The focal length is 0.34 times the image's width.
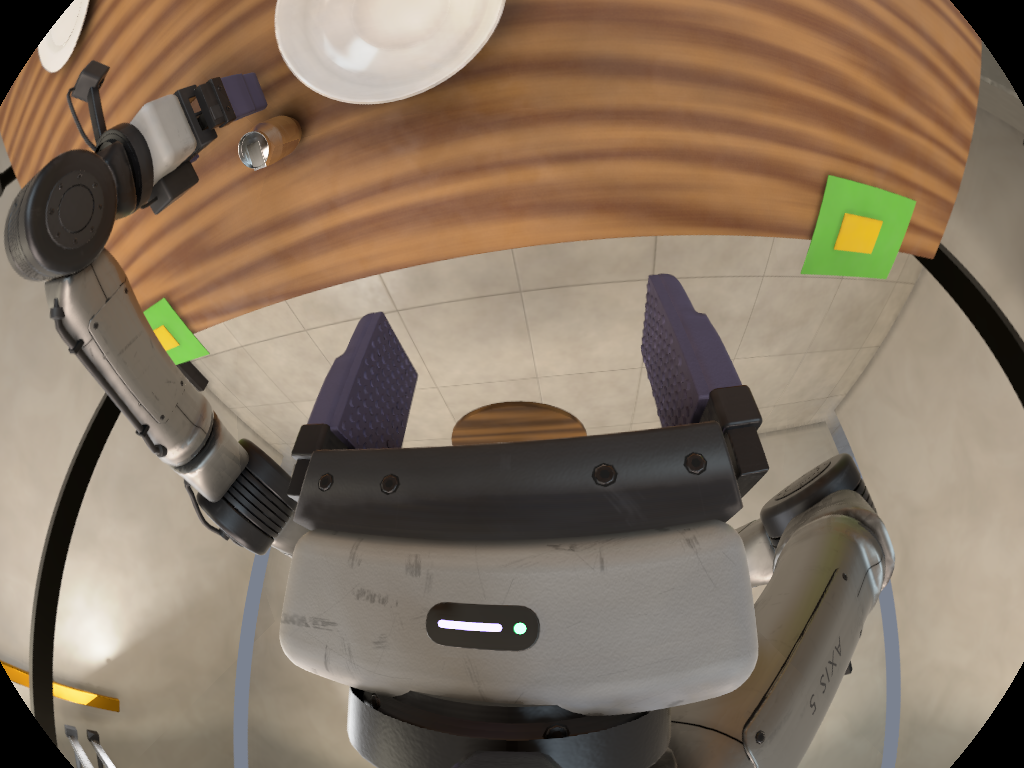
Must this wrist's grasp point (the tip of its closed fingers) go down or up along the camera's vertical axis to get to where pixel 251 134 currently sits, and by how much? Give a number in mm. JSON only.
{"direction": "up", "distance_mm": 173}

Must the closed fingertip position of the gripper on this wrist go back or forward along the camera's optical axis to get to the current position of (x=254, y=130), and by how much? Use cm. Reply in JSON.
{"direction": "forward", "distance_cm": 3.7}

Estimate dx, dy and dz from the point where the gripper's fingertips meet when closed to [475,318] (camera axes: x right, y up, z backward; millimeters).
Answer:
(-147, 240, -1245)

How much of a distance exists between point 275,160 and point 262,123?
3.6cm

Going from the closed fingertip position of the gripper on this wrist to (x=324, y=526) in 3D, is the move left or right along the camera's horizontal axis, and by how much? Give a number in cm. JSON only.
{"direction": "left", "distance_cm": 4.3}

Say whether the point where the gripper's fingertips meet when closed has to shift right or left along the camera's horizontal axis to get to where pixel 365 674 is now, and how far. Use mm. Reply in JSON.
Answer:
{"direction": "left", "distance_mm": 28}

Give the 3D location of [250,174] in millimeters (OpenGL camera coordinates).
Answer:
(-259, 208, -236)

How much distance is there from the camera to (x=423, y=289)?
1263 millimetres

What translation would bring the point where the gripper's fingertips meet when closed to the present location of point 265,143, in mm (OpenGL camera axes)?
(-192, 165, -48)

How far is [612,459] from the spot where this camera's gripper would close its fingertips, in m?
0.08

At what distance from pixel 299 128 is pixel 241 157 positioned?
0.06 meters

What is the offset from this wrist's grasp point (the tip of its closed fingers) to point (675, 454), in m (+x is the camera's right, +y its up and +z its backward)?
(0.029, -0.034, 0.069)

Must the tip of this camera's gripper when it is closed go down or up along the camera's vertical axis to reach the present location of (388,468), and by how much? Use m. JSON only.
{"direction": "down", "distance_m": 0.039}

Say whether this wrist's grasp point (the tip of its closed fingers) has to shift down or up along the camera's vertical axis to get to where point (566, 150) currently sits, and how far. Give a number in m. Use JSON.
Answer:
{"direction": "up", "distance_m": 0.172}

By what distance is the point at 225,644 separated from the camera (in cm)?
136.8

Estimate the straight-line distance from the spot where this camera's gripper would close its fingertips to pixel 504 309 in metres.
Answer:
1.24

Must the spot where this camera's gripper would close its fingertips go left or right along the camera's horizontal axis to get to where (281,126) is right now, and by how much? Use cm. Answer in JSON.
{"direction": "left", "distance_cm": 18.7}

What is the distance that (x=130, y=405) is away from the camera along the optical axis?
14.5 centimetres

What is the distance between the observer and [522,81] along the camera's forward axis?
0.20 metres

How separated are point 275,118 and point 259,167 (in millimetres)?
47
